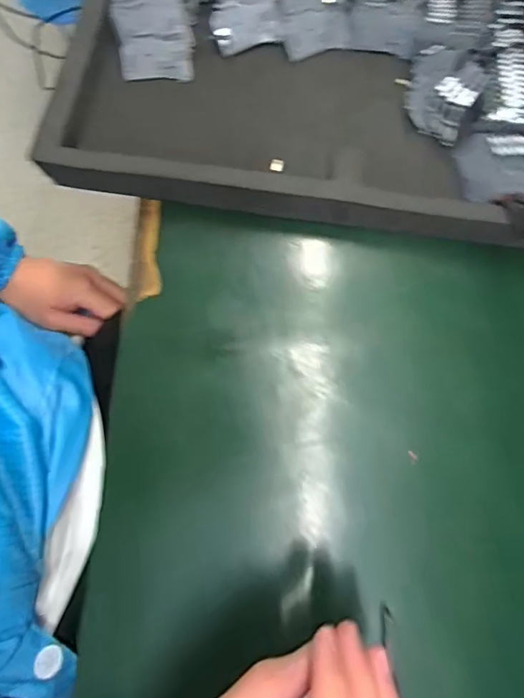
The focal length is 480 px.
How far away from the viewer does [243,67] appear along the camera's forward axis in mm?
349

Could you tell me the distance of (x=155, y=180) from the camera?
321mm

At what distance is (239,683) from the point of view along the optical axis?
242 mm

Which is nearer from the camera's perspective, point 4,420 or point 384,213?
point 384,213

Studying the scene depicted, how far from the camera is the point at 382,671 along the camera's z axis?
0.791 ft

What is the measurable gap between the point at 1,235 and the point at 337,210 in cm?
30.1

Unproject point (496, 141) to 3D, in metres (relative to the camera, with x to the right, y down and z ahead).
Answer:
(0.160, -0.141, 0.300)

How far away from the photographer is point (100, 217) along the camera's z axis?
1.058 metres

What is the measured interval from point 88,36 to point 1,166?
2.772 ft

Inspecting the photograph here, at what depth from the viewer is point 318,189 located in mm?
309

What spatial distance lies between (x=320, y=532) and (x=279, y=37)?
0.356 metres

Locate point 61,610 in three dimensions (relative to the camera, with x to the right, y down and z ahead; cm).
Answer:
(-15.5, 19.8, 42.9)

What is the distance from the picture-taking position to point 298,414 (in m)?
0.329

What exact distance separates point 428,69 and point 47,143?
0.908ft

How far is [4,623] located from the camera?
13.35 inches

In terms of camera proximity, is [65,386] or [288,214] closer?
[288,214]

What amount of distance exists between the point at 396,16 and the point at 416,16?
1.5 cm

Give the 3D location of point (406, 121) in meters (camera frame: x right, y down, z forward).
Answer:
(0.110, -0.173, 0.337)

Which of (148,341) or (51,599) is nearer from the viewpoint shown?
(148,341)

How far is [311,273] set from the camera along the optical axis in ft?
1.120

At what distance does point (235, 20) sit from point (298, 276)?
0.206 m
